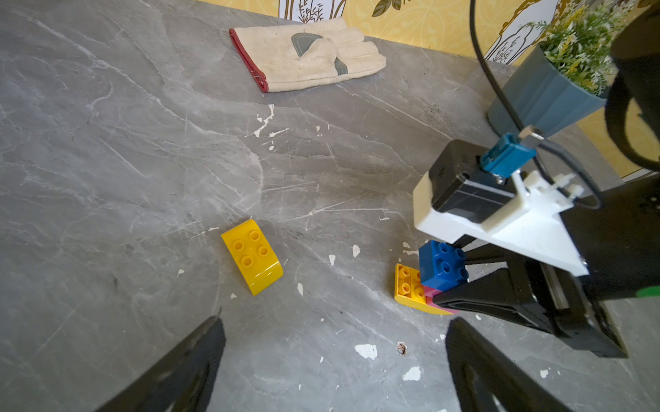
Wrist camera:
The loose yellow brick at (x=251, y=262) lies roughly 12.9 centimetres from the fingertips.
The off-center distance of the pink brick at (x=431, y=293) from the gripper centerline is 9.1 centimetres to the right.
From the fingertips, the distance to the blue brick at (x=443, y=265) comes to 13.3 centimetres.
